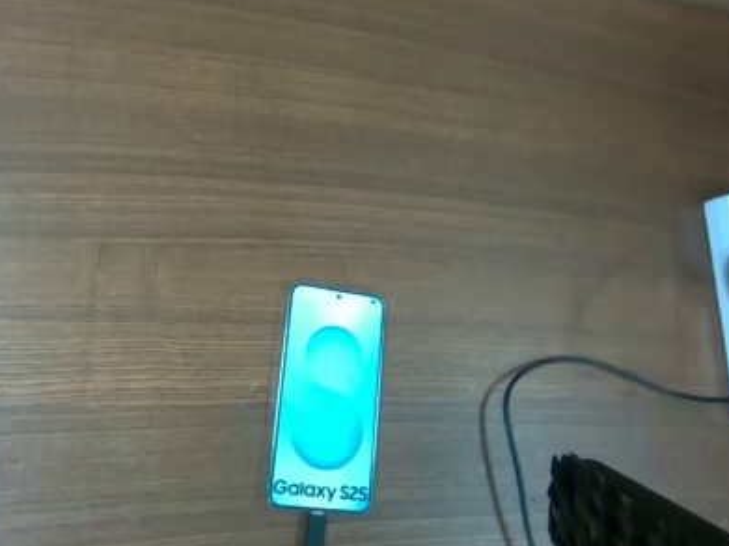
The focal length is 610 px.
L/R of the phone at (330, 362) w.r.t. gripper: Right
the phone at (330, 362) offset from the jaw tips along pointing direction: 271 millimeters
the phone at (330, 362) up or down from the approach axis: Down
